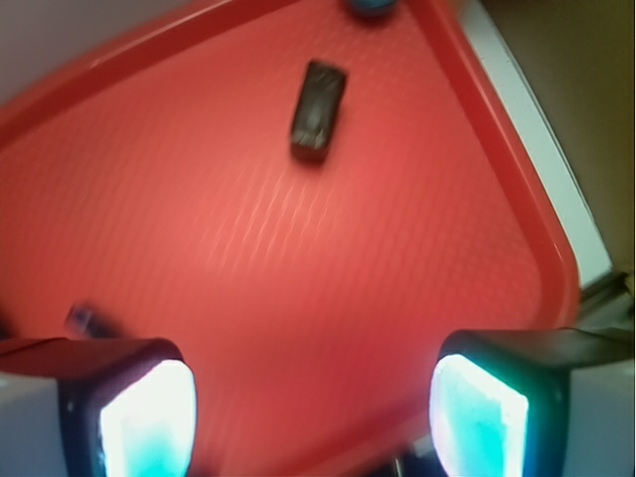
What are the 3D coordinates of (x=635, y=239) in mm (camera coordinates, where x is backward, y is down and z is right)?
(-183, -2, 209)

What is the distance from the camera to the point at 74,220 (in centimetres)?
21.1

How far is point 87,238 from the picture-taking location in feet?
0.689

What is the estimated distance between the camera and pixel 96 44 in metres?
0.213

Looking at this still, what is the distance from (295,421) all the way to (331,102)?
0.193 metres

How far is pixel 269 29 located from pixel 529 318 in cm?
26.1

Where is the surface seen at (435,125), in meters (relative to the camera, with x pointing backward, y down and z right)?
(-0.216, -0.079, 0.089)

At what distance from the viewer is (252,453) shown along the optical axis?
0.202 meters

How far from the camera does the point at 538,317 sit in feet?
0.671

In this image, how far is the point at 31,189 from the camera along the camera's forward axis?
0.213 metres

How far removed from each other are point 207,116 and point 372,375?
199 mm

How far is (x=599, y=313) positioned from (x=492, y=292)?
7.7 centimetres

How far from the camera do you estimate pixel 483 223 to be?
21.2 cm

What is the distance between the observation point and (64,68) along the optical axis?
0.699 feet

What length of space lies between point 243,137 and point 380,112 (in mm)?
92

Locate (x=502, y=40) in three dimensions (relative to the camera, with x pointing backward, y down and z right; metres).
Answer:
(-0.216, -0.144, 0.142)

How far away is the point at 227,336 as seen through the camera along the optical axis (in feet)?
0.676

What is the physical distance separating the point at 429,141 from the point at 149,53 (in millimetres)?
200
